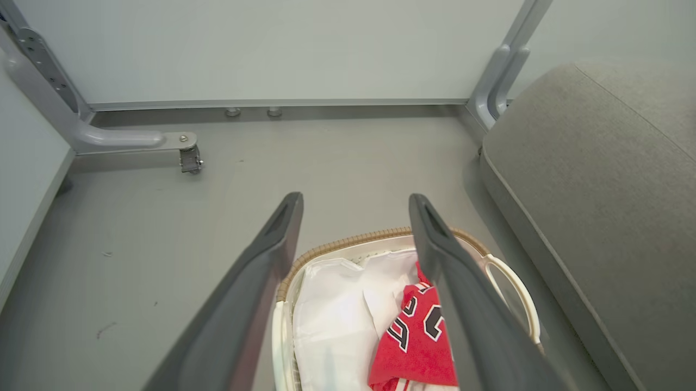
Check whether the distance from the camera to the surface at [531, 265] is below 40 centimeters. True or false? -> False.
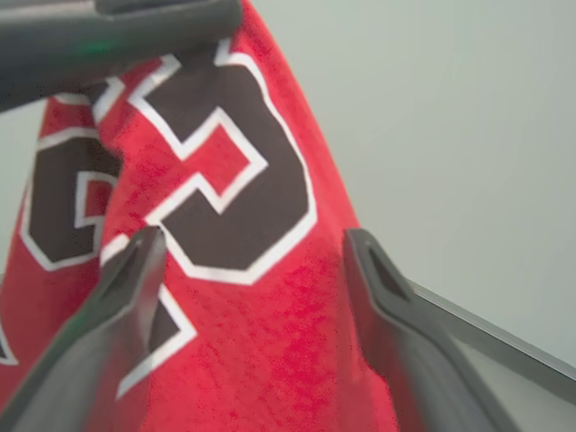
Check whether the distance from the camera to the surface at [530, 48] is below 110 centimeters. True or false? -> True.
